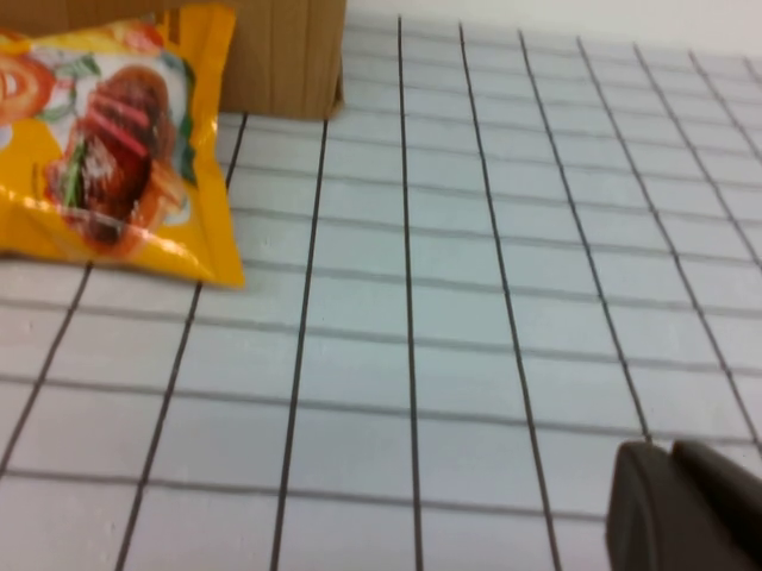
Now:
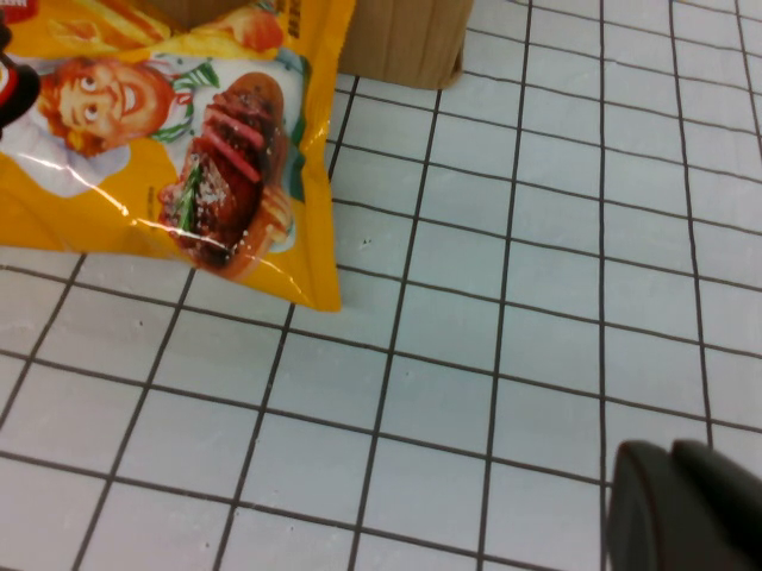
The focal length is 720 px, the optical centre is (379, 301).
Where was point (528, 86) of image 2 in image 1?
[407, 116]
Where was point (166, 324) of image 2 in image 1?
[58, 324]
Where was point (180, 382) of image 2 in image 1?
[76, 374]
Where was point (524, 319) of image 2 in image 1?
[432, 292]
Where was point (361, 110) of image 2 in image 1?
[251, 138]
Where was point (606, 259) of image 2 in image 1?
[501, 238]
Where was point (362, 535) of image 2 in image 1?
[288, 499]
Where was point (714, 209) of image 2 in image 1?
[592, 194]
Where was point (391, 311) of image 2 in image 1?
[298, 295]
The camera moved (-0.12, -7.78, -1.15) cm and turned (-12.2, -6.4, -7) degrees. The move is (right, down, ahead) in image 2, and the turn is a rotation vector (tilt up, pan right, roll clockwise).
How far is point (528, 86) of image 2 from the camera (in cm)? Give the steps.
In image 1: (407, 116)
Lens distortion: small
Without the rotation = (407, 116) rotated by (12.2, 6.4, 7) degrees = (529, -53)
Disparity in y = -53 - 86 = -139 px
Pixels from centre = -53 - 301 = -354 px
Depth = (focal length * move down - pixels from centre * move ahead) / disparity = (720 * (-7.78) - (-354) * (-1.15)) / (-139) = (-5601.6 - 407.1) / (-139) = -6008.7 / (-139) = 43.2 cm
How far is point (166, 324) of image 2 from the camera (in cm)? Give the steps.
In image 1: (58, 324)
Lens distortion: small
Without the rotation = (58, 324) rotated by (12.2, 6.4, 7) degrees = (154, 138)
Disparity in y = 138 - 324 = -186 px
Pixels from centre = 138 - 301 = -163 px
Depth = (focal length * move down - pixels from centre * move ahead) / disparity = (720 * (-7.78) - (-163) * (-1.15)) / (-186) = (-5601.6 - 187.45) / (-186) = -5789.05 / (-186) = 31.1 cm
